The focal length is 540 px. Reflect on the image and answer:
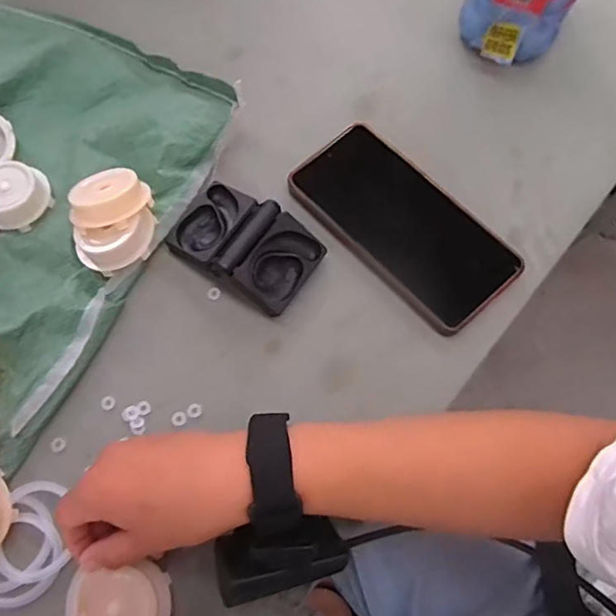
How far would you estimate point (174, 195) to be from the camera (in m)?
0.399

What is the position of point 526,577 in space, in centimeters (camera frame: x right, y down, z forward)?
(15.3, 19.0, 38.3)

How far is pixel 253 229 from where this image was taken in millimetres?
370

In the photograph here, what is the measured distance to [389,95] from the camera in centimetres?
44.4

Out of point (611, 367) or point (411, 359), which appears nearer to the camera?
point (411, 359)

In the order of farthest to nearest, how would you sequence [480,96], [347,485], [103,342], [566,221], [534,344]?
[534,344] → [480,96] → [566,221] → [103,342] → [347,485]

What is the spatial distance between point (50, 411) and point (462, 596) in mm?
317

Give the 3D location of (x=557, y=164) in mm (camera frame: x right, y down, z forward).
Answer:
(186, -107, 431)

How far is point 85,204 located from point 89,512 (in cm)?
20.5

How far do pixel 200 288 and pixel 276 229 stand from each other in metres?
0.069

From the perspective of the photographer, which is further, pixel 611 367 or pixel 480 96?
pixel 611 367

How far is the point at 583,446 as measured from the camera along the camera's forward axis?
307 millimetres

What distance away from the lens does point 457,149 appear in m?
0.429

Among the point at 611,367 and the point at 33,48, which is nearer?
the point at 33,48

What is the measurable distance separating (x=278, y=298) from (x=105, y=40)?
0.855 ft

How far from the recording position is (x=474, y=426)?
315 mm

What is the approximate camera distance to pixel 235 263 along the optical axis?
363 millimetres

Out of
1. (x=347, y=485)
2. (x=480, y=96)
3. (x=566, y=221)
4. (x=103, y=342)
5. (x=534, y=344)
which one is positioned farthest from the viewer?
(x=534, y=344)

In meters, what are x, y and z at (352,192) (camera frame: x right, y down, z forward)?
(0.031, -0.084, 0.410)

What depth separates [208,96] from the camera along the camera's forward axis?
0.411 metres

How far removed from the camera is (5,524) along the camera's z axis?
31.9 centimetres

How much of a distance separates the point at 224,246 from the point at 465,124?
8.39 inches

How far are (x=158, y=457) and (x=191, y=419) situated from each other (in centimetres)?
7.8
